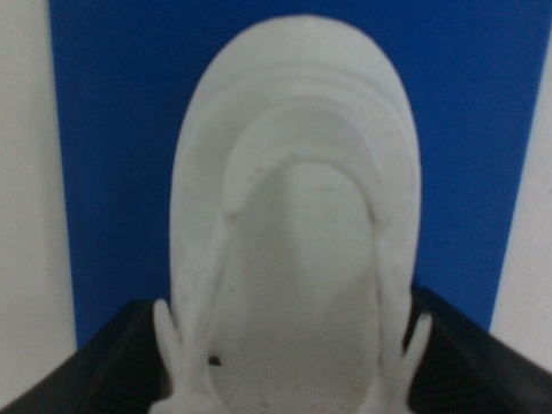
[request] Looking at this photo, what's the depth of the mat at <117, 137> (millimeters)? Reply in plain English.
[reply] From the lens, the mat at <117, 137> is about 132 millimeters away.
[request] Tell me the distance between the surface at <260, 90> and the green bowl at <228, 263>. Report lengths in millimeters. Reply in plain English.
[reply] I can't tell, because I don't see any green bowl.
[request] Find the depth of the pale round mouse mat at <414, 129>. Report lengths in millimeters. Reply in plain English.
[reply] This photo doesn't show any pale round mouse mat.
